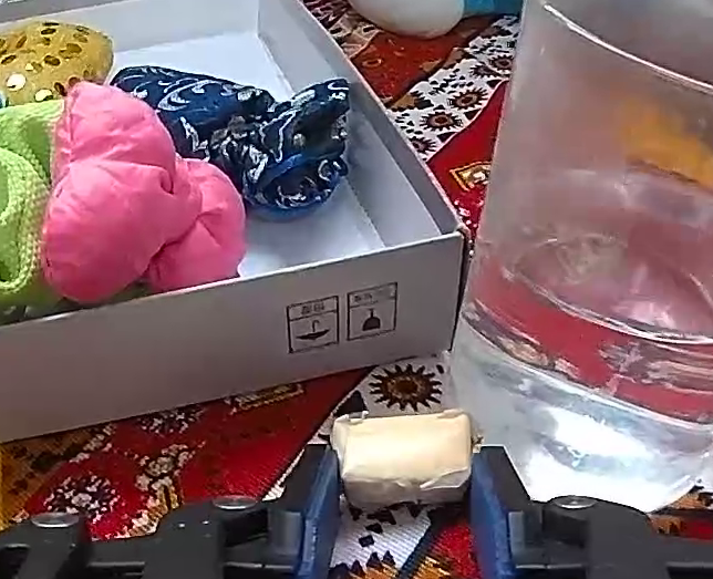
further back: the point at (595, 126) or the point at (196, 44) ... The point at (196, 44)
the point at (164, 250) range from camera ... 18 cm
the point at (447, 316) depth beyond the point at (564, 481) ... 3 cm
